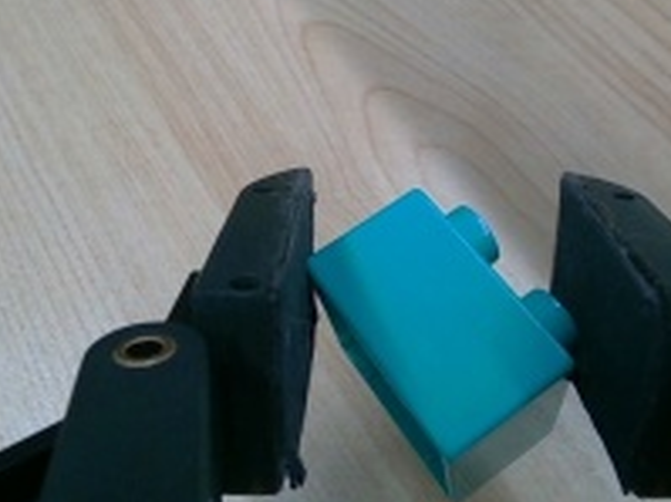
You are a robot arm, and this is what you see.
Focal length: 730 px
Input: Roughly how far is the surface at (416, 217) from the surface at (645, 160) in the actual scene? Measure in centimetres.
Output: 8.3
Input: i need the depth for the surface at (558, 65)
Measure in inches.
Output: 6.9
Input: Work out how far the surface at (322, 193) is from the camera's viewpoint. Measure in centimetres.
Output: 16.7
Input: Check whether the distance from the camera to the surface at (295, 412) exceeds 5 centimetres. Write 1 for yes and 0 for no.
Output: 1
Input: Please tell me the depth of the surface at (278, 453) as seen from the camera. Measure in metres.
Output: 0.082
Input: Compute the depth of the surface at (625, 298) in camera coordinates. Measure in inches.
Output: 3.2
